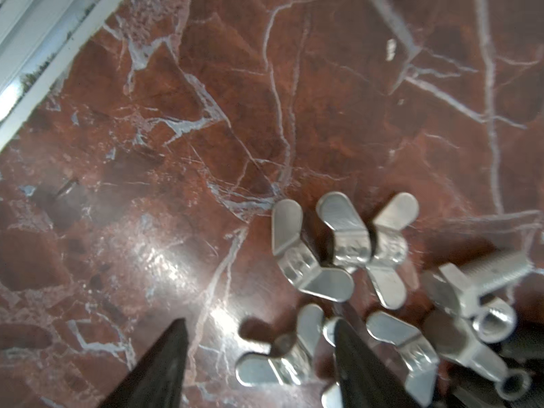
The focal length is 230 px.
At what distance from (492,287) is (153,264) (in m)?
0.18

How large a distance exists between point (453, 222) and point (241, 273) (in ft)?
0.40

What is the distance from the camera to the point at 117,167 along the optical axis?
0.11 meters

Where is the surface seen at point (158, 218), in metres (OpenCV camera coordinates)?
(-0.058, 0.007, 0.115)

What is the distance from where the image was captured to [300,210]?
11.7 cm

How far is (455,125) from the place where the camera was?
0.400ft

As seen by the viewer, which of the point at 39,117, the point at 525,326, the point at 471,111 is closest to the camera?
the point at 39,117

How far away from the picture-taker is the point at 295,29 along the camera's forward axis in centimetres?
10.6

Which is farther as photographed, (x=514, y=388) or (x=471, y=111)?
(x=514, y=388)

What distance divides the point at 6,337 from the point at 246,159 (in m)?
0.16

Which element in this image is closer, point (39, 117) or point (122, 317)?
point (39, 117)

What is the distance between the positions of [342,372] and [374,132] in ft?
0.33

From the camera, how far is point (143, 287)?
0.396 feet

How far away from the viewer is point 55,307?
0.387ft

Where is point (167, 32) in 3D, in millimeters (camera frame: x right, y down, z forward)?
(-47, -72, 100)

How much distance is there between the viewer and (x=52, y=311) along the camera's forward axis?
0.12 meters

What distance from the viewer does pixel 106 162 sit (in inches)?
4.23
